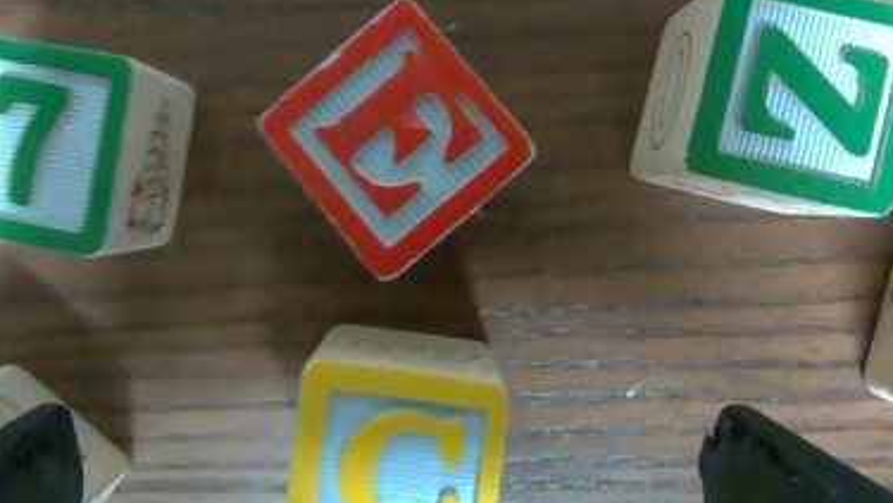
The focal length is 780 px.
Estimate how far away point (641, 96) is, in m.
0.139
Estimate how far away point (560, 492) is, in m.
0.137
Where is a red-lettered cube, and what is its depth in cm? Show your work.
Location: (396, 139)
Opposite edges: (329, 59), (463, 220)
Apparent size = √((463 − 329)² + (220 − 59)²) = 209 px
Actual size ≈ 3.0 cm
Depth = focal length × actual size / apparent size = 780 × 3.0 / 209 = 11.2 cm
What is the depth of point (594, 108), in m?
0.139
